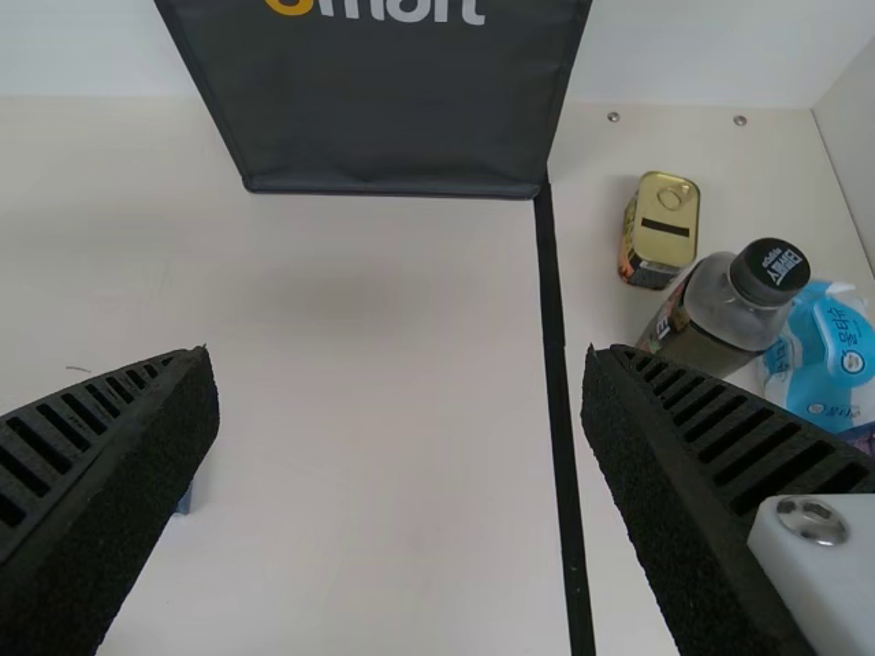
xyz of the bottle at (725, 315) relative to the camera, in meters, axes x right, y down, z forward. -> (0.184, -0.008, 0.343)
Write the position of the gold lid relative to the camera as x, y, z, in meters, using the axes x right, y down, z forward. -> (0.205, -0.101, 0.482)
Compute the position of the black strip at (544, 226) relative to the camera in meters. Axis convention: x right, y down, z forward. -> (0.105, -0.100, 0.532)
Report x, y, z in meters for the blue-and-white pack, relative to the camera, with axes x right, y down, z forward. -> (0.295, 0.033, 0.413)
